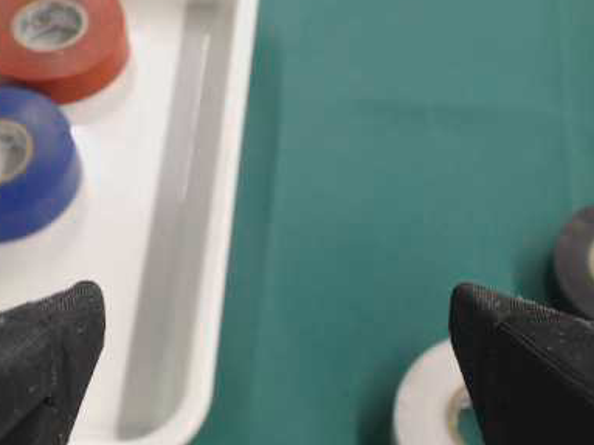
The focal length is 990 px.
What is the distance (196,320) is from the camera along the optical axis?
1.253 feet

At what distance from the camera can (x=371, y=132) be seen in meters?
0.49

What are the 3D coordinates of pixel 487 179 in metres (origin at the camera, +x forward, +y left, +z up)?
(0.472, -0.090, 0.020)

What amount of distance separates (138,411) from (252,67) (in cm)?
19.4

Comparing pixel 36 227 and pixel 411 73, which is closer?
pixel 36 227

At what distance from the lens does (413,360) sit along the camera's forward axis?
419 millimetres

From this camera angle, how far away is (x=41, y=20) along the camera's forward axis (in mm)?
498

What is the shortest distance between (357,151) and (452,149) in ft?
0.15

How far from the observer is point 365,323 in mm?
428

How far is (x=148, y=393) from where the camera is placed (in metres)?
0.41

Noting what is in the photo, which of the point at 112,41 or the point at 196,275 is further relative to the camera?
the point at 112,41

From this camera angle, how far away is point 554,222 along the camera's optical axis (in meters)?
0.46

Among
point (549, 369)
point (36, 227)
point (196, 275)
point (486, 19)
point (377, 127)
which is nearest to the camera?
point (549, 369)

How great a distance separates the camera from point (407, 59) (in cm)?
51.2

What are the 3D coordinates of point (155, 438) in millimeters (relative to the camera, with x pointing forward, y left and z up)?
(352, 51, -78)

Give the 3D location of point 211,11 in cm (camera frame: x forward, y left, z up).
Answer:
(52.6, 4.5, 11.1)

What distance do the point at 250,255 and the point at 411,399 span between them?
0.337 feet

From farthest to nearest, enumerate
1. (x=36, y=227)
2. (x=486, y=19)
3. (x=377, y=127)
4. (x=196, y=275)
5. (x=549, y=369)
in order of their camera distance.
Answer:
(x=486, y=19)
(x=377, y=127)
(x=36, y=227)
(x=196, y=275)
(x=549, y=369)

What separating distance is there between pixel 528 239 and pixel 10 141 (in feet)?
0.80

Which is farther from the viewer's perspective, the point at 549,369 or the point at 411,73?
the point at 411,73

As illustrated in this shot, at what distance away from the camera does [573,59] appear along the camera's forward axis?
0.51 metres

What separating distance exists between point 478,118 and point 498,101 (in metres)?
0.01

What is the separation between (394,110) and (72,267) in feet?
0.58
